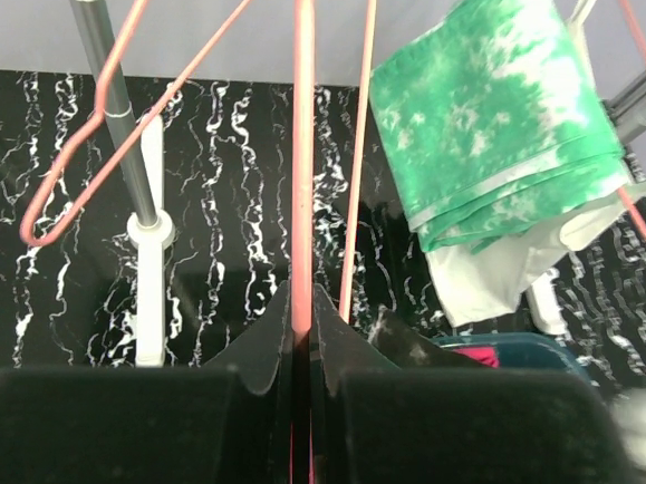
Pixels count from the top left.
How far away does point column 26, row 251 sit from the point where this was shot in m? 0.544 m
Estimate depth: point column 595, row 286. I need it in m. 0.681 m
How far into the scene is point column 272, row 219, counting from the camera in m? 0.627 m
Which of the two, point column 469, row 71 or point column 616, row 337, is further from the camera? point column 616, row 337
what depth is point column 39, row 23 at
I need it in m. 0.586 m
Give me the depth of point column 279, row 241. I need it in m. 0.615 m
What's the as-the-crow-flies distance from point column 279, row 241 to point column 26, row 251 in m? 0.328 m
